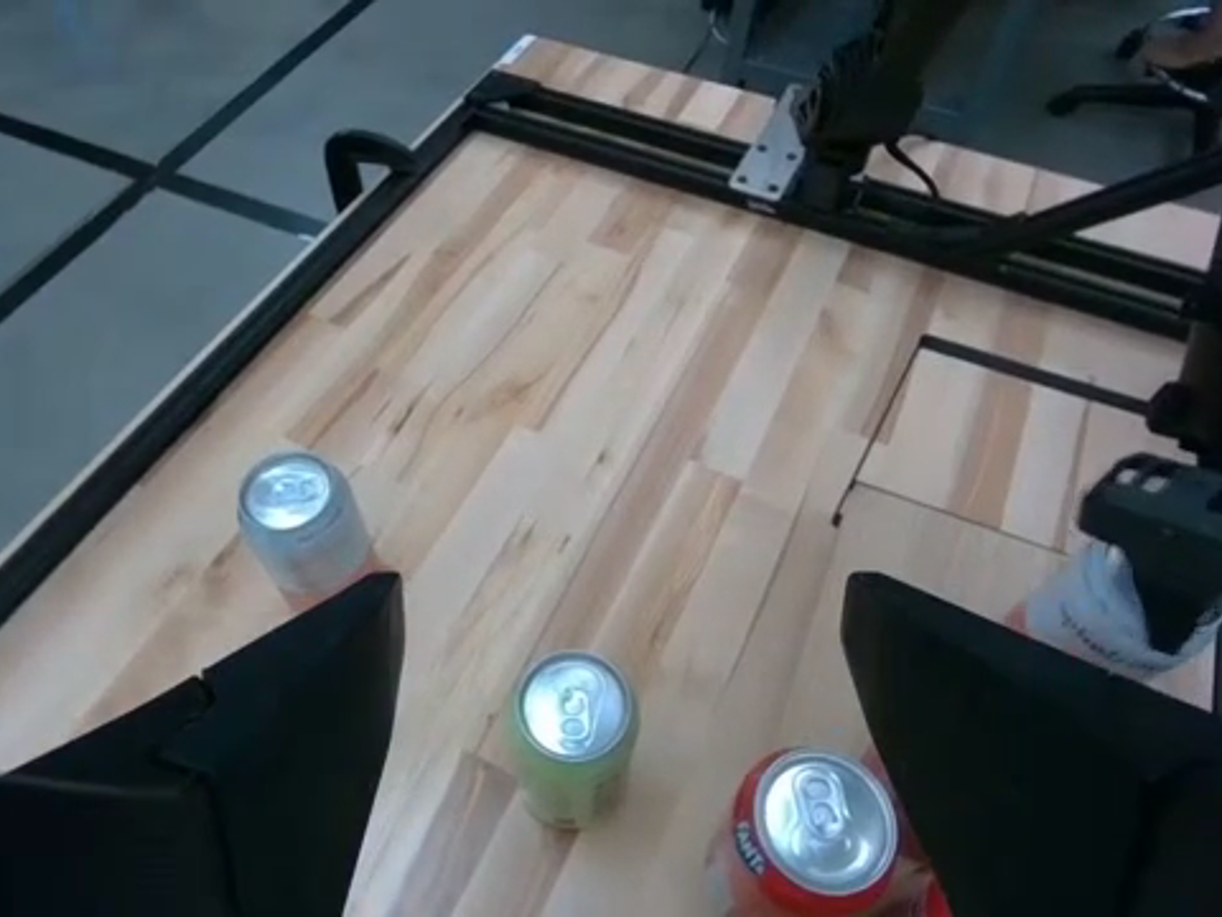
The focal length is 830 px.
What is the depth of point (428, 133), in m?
0.837
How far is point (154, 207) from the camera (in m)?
2.058
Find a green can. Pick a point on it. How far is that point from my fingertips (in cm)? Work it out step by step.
Where the fingertips would meet: pixel (626, 612), depth: about 11.0 cm
Green can: pixel (574, 714), depth: about 39.0 cm
Ahead = object depth - fingertip depth = 39.0 - 11.0 = 28.0 cm
Right of the fingertips: about 0.1 cm
Down from the fingertips: about 9.8 cm
Distance = sqrt(ahead^2 + right^2 + down^2) = sqrt(28.0^2 + 0.1^2 + 9.8^2) = 29.7 cm
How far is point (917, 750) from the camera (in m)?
0.088
